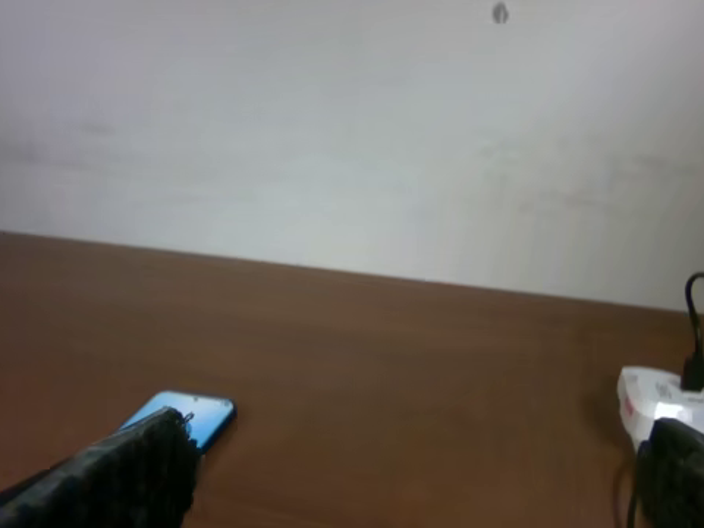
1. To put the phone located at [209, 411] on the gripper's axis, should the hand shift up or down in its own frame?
down
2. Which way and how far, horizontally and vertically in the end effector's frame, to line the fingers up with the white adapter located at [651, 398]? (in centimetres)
right by 17.4 cm, down by 17.2 cm
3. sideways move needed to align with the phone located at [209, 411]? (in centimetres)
left by 17.5 cm
